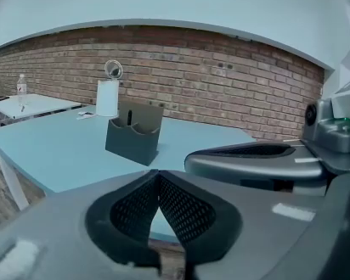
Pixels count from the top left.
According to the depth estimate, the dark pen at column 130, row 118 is 34.0 cm from the camera.
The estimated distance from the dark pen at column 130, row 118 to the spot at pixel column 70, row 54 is 106.7 cm.
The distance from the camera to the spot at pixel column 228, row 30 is 59.1 cm.
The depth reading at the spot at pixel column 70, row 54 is 71.6 cm.
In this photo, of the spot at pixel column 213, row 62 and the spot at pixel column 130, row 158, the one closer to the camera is the spot at pixel column 130, row 158.
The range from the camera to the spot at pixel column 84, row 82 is 81.4 cm.
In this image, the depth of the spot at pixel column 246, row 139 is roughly 71.1 cm.
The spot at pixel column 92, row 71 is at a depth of 78.1 cm.
